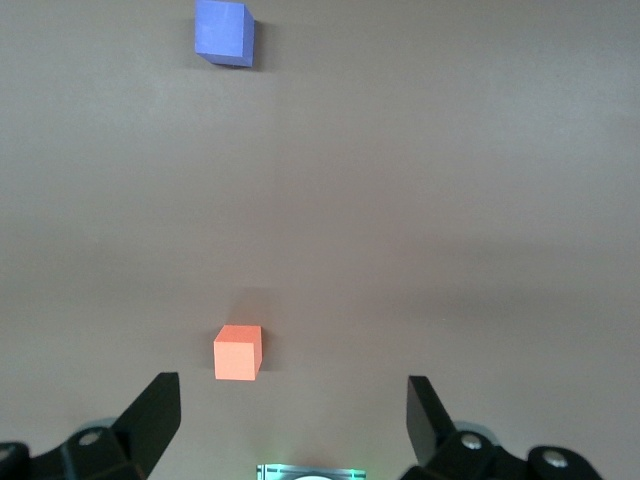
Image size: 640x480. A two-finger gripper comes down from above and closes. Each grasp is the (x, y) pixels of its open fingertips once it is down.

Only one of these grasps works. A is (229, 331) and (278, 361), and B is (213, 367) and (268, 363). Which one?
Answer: B

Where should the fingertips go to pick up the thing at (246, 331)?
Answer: [[216, 331], [265, 361]]

